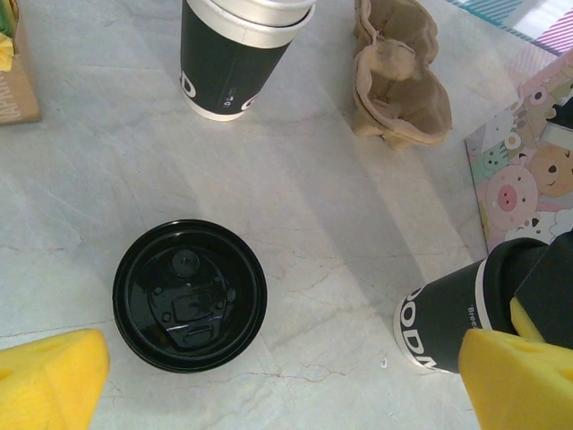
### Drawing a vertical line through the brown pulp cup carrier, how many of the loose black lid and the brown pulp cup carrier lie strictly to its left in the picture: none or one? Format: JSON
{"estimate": "one"}

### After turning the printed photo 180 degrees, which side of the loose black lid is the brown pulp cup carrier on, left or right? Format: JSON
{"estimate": "left"}

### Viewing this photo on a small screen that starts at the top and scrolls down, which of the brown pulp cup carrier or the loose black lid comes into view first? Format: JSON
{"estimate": "the brown pulp cup carrier"}

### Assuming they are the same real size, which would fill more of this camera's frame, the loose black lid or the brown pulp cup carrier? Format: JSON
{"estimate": "the loose black lid"}

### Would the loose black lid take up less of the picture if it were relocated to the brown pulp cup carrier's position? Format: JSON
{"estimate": "yes"}

